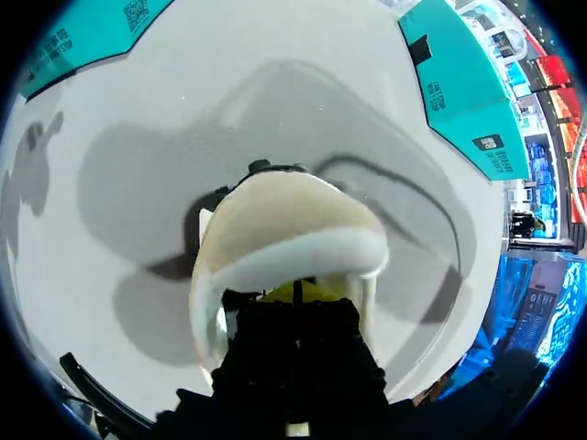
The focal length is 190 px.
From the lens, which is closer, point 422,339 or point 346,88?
point 346,88

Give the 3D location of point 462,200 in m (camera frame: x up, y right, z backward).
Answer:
(0.020, 0.295, -0.249)

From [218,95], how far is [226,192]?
0.278ft

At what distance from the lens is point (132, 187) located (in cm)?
11.4

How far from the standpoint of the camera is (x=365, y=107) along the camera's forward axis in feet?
0.582

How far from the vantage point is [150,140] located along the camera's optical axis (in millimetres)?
117

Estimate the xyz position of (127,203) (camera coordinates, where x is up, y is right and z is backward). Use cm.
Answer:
(0.7, -13.4, -11.3)

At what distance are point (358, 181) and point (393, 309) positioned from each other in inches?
6.37

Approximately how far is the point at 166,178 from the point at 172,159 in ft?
0.051

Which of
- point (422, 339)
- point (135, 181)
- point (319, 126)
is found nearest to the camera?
point (135, 181)

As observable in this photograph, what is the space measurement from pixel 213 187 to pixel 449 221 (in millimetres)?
317

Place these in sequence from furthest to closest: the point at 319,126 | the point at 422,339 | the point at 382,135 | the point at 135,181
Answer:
1. the point at 422,339
2. the point at 382,135
3. the point at 319,126
4. the point at 135,181

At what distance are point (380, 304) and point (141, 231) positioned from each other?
24.4 centimetres

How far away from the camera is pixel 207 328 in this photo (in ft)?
0.203

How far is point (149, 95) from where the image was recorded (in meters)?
0.113

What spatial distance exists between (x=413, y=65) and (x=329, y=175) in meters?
0.284

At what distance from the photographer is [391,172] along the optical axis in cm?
18.7

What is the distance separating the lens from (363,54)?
181 mm

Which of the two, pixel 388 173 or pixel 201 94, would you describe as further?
pixel 388 173

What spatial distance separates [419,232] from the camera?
20.5 centimetres

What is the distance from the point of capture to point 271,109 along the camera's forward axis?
148mm

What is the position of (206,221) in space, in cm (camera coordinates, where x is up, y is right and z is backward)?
(-0.7, -6.5, -13.3)
